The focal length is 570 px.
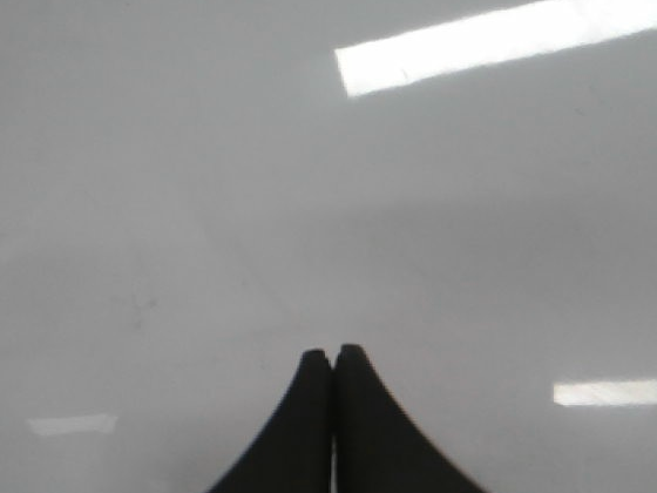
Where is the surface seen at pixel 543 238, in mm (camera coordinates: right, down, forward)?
(63, -2, 167)

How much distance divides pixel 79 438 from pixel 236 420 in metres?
0.059

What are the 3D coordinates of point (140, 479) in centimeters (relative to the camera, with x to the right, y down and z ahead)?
(-6.2, 7.7, 19.4)

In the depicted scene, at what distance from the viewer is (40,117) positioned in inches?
9.10

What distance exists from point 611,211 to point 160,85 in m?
0.163

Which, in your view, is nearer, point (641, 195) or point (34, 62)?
point (641, 195)

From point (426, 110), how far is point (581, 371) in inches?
3.59

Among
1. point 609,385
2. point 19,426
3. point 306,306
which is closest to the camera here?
point 609,385

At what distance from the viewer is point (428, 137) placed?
7.26 inches

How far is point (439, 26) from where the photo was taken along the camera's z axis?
0.192 meters

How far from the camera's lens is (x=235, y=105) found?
20.8 centimetres

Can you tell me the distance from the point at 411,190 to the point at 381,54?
1.98 inches

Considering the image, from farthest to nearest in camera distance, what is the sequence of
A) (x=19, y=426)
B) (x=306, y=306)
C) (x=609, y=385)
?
(x=19, y=426) → (x=306, y=306) → (x=609, y=385)

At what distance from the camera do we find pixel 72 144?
224 mm

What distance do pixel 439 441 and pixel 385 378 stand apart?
0.076 ft

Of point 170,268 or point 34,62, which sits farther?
point 34,62

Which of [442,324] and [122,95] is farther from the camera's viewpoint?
[122,95]

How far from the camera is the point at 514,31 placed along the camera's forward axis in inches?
7.22

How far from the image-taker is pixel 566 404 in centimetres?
15.8

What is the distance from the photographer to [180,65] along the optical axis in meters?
0.218

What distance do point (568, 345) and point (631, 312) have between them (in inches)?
0.74

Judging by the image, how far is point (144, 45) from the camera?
0.224 meters

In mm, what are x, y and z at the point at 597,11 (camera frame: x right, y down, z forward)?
(83, -73, 177)
